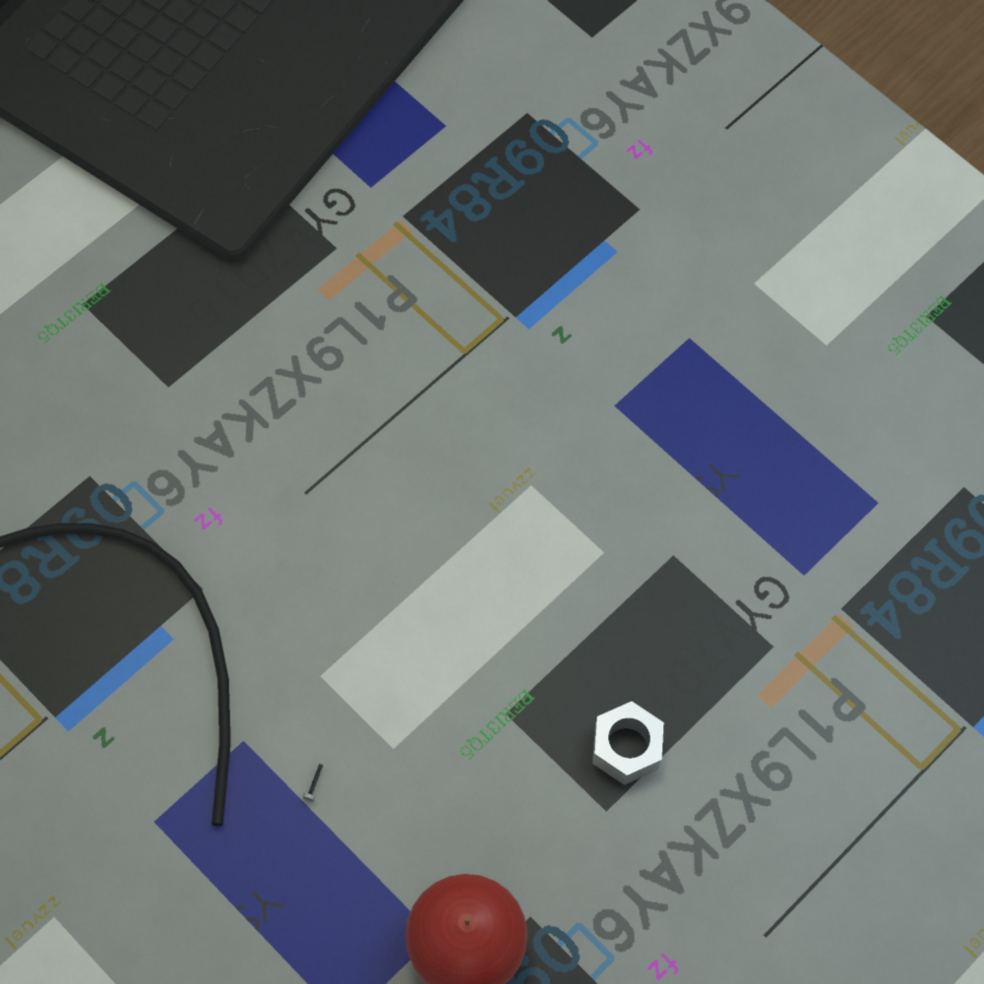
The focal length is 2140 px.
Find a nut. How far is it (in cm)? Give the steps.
Position in the image: (636, 722)
Endpoints: (625, 783), (631, 702)
Apparent size = √((631 - 625)² + (783 - 702)²) = 81 px
Actual size ≈ 4.7 cm
Depth = focal length × actual size / apparent size = 2140 × 4.7 / 81 = 124.2 cm
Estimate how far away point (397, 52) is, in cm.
143.5
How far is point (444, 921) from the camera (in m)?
1.151
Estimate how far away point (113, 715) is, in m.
1.256
